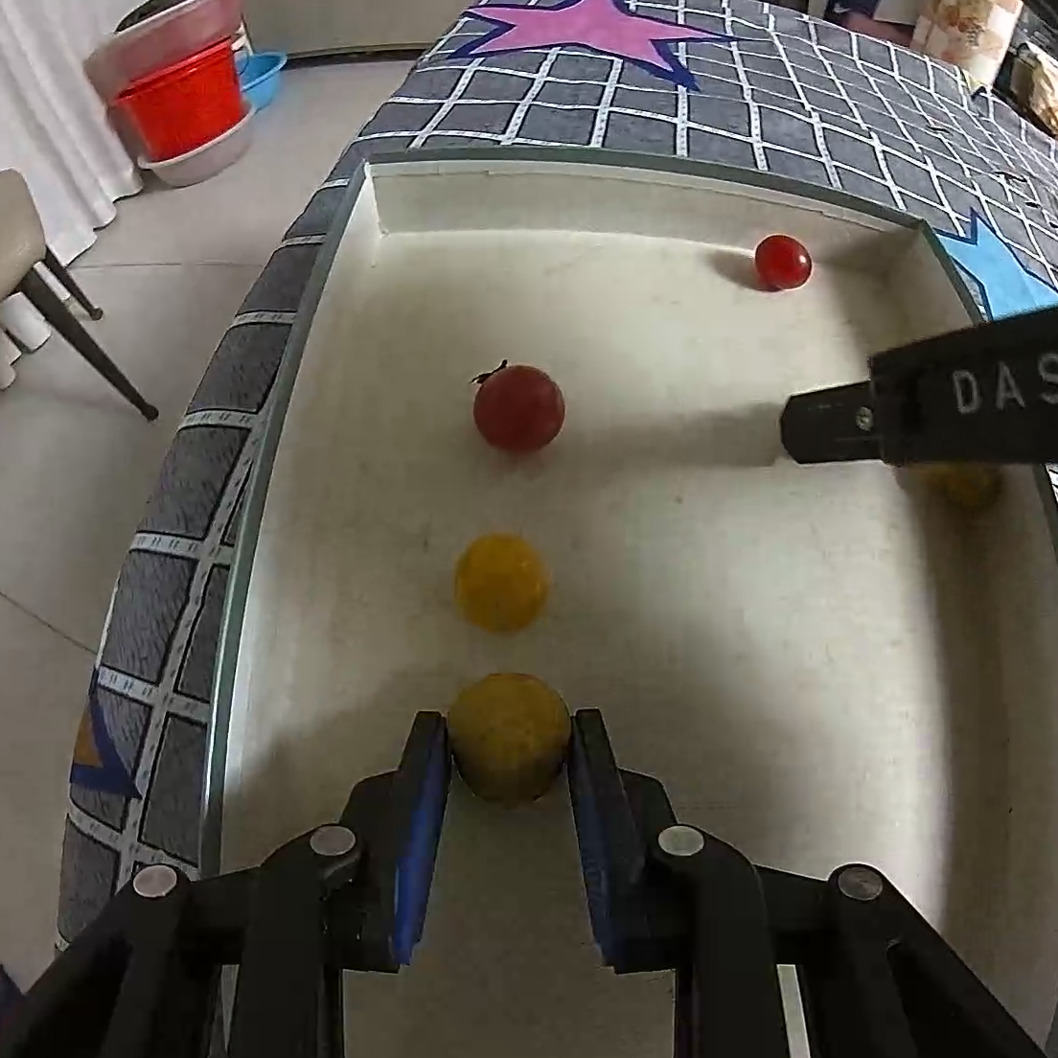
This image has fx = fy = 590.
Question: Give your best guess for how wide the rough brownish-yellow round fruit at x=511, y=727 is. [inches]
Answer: Approx. 0.9 in

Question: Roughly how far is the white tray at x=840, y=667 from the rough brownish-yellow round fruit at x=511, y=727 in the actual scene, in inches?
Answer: Approx. 3.4 in

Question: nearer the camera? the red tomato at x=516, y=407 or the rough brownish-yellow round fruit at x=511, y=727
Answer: The rough brownish-yellow round fruit

